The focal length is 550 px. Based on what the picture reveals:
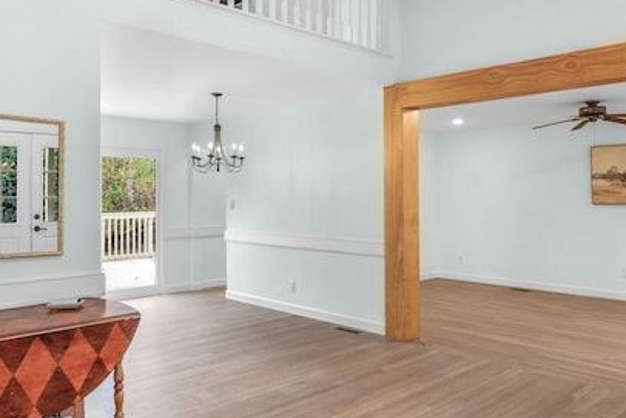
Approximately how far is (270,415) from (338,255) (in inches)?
88.6

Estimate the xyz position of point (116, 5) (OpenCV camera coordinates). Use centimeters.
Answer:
(-105, -109, 297)

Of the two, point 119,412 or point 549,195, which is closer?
point 119,412

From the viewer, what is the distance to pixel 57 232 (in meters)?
2.75

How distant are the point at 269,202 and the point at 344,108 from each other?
1.41 meters

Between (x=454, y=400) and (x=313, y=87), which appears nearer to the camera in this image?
(x=454, y=400)

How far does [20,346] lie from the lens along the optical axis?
2.12m

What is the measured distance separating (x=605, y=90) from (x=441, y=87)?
1737 mm

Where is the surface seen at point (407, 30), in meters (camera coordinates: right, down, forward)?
(0.80, -1.50, 4.56)

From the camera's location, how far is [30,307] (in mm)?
2569

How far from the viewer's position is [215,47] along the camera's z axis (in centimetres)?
342

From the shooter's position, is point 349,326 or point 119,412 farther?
point 349,326

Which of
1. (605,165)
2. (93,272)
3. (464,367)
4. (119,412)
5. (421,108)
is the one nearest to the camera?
(119,412)

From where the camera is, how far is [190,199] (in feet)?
23.1

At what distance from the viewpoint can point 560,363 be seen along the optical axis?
388 cm

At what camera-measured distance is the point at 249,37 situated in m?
3.59

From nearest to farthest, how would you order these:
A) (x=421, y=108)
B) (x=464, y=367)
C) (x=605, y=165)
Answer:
(x=464, y=367) < (x=421, y=108) < (x=605, y=165)

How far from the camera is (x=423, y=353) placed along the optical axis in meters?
4.13

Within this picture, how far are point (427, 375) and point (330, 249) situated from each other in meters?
1.79

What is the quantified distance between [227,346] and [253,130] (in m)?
2.55

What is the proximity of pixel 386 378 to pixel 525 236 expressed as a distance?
420cm

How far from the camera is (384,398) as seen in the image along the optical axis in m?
3.23

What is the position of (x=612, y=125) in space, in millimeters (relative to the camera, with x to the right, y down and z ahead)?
(3465, -961, 6179)
